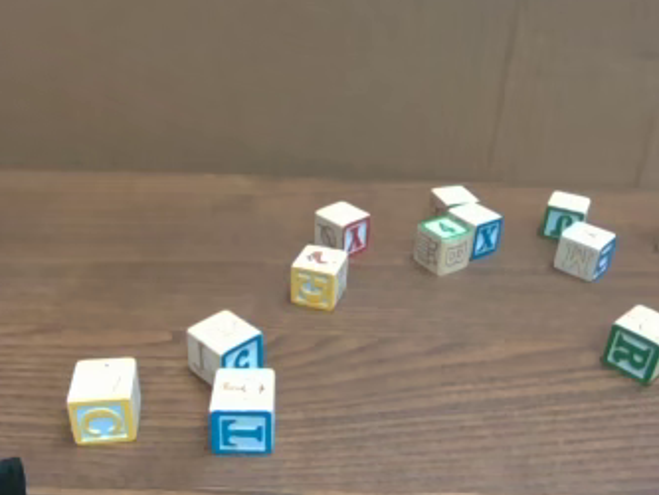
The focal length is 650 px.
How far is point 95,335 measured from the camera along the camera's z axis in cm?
39.2

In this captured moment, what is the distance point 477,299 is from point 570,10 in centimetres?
28.1

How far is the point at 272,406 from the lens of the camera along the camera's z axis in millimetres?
302

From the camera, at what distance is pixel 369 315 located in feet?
1.390

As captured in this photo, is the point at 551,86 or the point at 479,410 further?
the point at 551,86

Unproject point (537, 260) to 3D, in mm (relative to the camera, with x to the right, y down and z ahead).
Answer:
(159, 10, 497)

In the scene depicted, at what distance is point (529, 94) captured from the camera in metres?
0.591

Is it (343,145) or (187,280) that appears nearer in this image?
(187,280)

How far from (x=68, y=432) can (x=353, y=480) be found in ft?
0.478

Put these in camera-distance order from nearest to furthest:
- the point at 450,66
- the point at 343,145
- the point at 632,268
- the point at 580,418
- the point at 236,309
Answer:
the point at 580,418 → the point at 236,309 → the point at 632,268 → the point at 450,66 → the point at 343,145

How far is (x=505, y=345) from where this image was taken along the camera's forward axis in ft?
1.318

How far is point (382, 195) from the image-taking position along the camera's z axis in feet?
1.934

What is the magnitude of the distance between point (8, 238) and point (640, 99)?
0.555 metres

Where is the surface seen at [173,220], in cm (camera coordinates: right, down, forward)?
(-12.9, -2.2, 53.0)

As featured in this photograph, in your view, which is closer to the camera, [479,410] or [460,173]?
[479,410]

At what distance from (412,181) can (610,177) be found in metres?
0.192

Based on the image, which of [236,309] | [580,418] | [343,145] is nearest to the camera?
[580,418]

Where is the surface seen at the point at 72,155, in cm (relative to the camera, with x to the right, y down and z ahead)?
(-25.6, -9.1, 63.7)

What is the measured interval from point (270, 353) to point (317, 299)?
56 millimetres

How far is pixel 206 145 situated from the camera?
0.626m

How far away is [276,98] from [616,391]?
0.386 meters

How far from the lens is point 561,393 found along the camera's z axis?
365mm

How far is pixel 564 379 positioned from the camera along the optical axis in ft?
1.232
